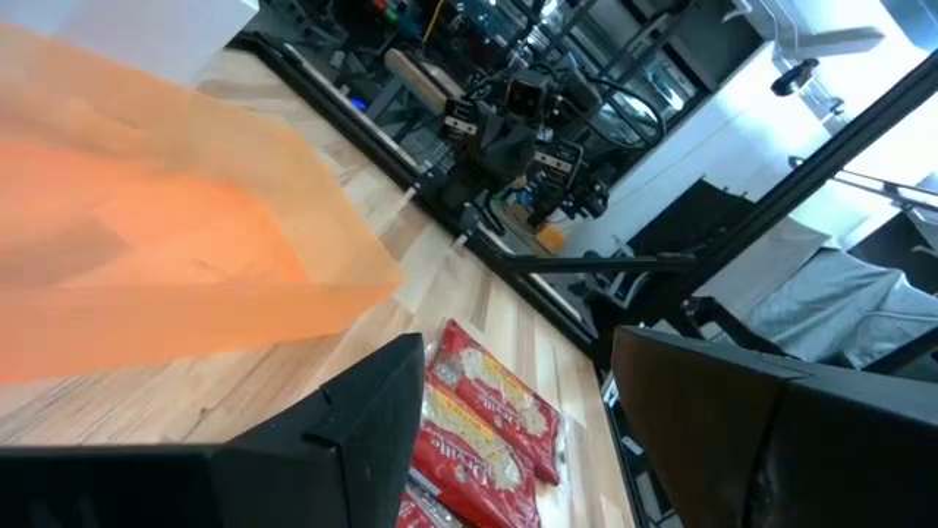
**Question:** If we only count the gripper's forward direction, how far is the tray seen at (161, 251) from the fingertips?
**Answer:** approx. 220 mm

**Question:** Which way should I jog the tool to line it up with the tray seen at (161, 251), left or right?
**Answer:** left

